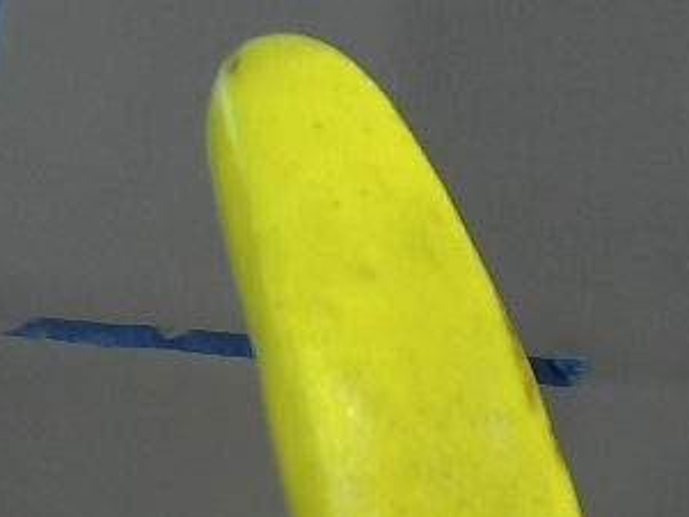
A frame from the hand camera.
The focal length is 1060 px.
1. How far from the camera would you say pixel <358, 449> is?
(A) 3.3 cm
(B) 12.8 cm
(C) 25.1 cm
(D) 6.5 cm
(B)
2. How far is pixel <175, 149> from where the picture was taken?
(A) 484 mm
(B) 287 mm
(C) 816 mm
(A)
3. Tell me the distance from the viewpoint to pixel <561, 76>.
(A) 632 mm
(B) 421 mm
(B)
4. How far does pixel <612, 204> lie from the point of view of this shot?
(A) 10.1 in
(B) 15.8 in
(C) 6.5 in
(B)
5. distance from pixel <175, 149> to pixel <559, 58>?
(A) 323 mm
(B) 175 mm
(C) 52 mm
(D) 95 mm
(B)
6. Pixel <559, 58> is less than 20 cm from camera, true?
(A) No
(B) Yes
(A)
